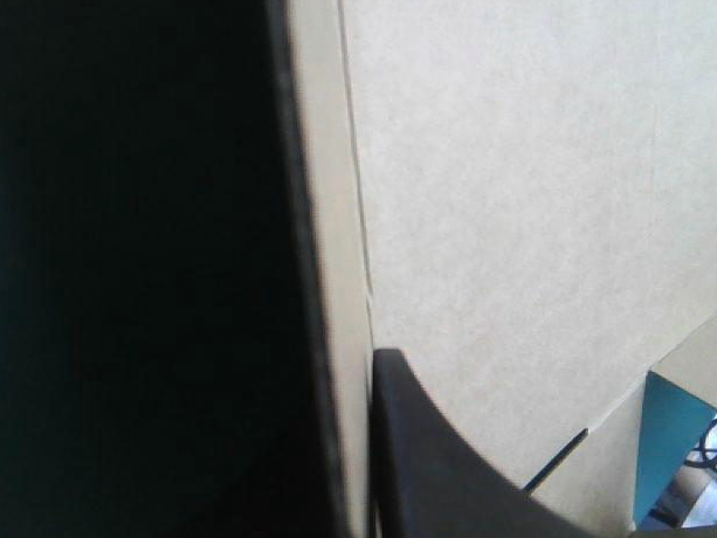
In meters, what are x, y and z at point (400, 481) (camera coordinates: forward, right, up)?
(0.073, 0.005, -0.026)

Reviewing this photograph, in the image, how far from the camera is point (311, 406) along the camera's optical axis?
0.093 meters

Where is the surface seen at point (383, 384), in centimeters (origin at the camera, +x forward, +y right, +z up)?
(10.0, 0.4, -2.0)

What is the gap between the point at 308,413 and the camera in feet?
0.299

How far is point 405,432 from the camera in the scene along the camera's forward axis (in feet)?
0.279

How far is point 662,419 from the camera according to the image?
315 mm

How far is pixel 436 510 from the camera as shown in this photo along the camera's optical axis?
0.066 m

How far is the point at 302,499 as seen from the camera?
6.9 centimetres

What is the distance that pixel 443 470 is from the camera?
0.075 metres

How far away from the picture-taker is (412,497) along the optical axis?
6.9 cm

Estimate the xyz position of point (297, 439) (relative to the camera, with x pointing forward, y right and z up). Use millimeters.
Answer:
(84, -9, -24)

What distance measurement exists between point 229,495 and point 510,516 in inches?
1.27

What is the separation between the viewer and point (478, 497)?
0.225ft
